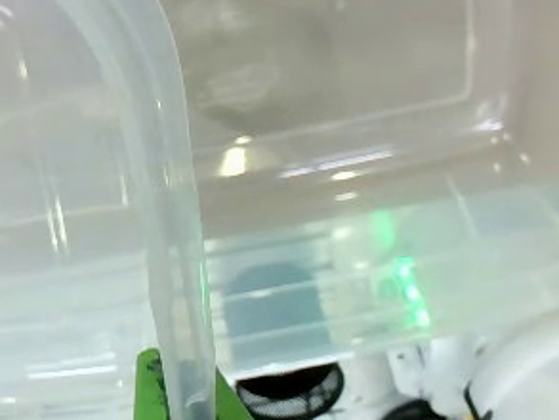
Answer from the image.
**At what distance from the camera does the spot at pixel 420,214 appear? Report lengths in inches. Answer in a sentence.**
From where the picture was taken, the spot at pixel 420,214 is about 14.0 in away.

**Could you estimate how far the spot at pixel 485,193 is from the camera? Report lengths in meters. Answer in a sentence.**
The z-distance from the camera to the spot at pixel 485,193 is 0.355 m.

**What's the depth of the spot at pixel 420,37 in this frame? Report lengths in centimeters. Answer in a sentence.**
From the lens, the spot at pixel 420,37 is about 30.7 cm away.

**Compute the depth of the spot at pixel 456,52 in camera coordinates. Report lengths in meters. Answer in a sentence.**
Relative to the camera, the spot at pixel 456,52 sits at a depth of 0.314 m.

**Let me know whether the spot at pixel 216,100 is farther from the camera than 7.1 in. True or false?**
True

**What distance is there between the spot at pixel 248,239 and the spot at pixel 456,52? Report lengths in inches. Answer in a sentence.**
The distance of the spot at pixel 248,239 from the spot at pixel 456,52 is about 5.4 in.

